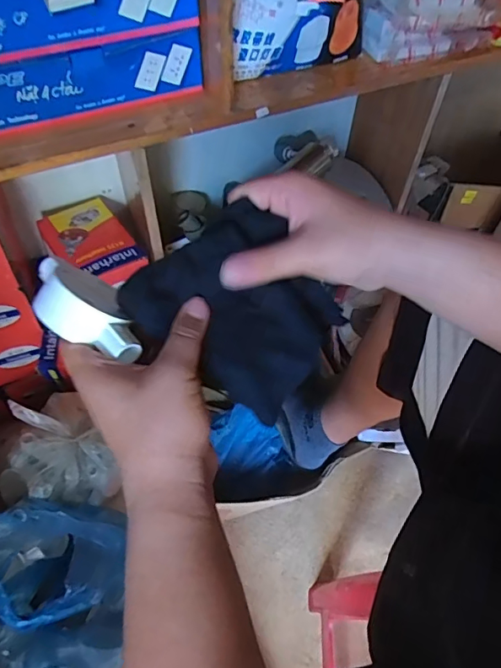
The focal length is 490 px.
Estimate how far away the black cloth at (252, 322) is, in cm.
34.2
